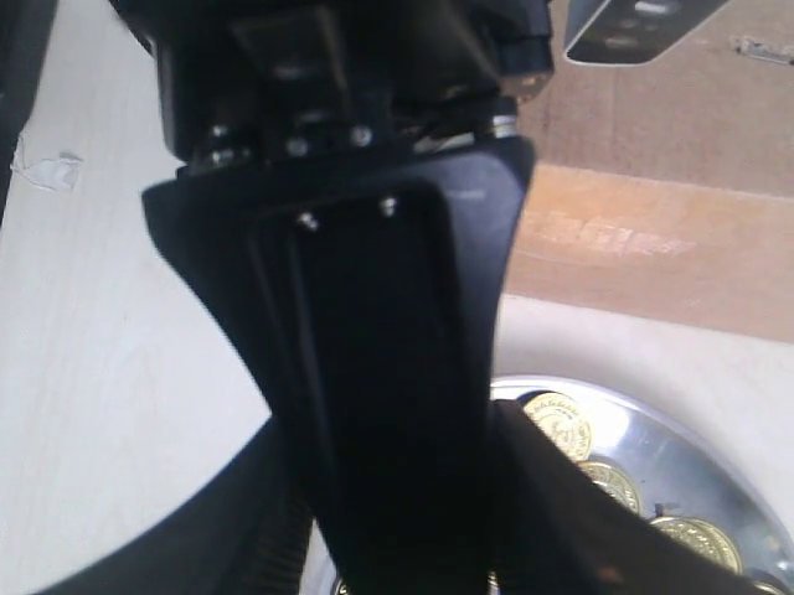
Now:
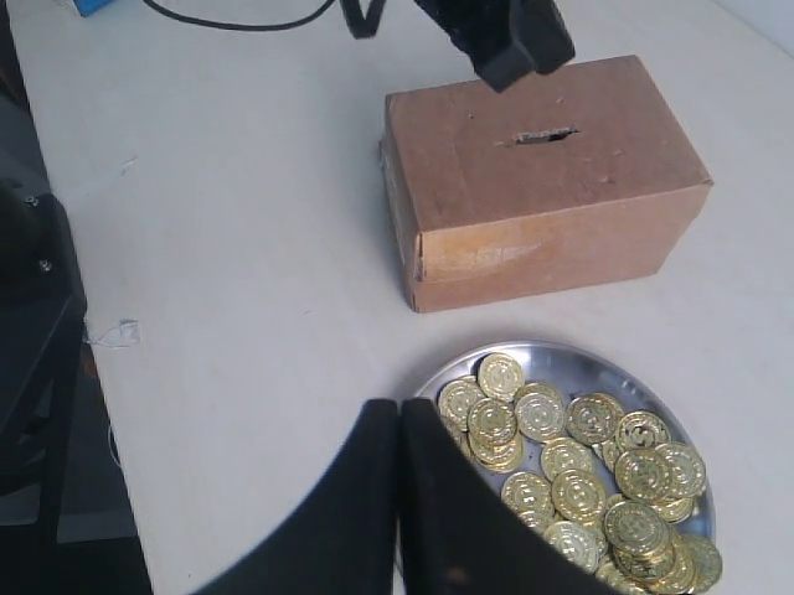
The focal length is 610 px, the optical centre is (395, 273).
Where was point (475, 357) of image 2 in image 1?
[527, 388]
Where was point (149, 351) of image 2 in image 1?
[78, 208]
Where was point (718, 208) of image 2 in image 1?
out of view
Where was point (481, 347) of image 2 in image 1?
[538, 375]
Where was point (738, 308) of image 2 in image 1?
out of view
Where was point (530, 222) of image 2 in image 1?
[708, 201]
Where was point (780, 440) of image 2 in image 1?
out of view
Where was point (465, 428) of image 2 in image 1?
hidden
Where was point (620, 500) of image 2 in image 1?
out of view
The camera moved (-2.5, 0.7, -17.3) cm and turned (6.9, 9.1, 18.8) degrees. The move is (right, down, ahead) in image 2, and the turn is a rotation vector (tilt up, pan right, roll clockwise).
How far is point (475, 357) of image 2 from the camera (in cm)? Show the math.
In image 1: (527, 388)
Lens distortion: small
With the camera's turn undone = (527, 388) rotated by (-6.9, -9.1, -18.8) degrees = (474, 427)
Parallax in y = 427 - 357 = 70 px
Pixels from centre = 427 - 273 = 154 px
Depth = (focal length × move down - pixels from centre × move ahead) / parallax = (610 × 0.7 - 154 × (-17.3)) / 70 = (427 - (-2664.2)) / 70 = 3091.2 / 70 = 44.2 cm
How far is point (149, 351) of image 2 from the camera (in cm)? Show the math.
In image 1: (78, 208)
Lens distortion: small
With the camera's turn undone = (78, 208) rotated by (-6.9, -9.1, -18.8) degrees = (-50, 412)
Parallax in x = -50 - 149 = -199 px
Pixels from centre = -50 - 395 = -445 px
Depth = (focal length × move right - pixels from centre × move ahead) / parallax = (610 × (-2.5) - (-445) × (-17.3)) / (-199) = (-1525 - 7698.5) / (-199) = -9223.5 / (-199) = 46.3 cm
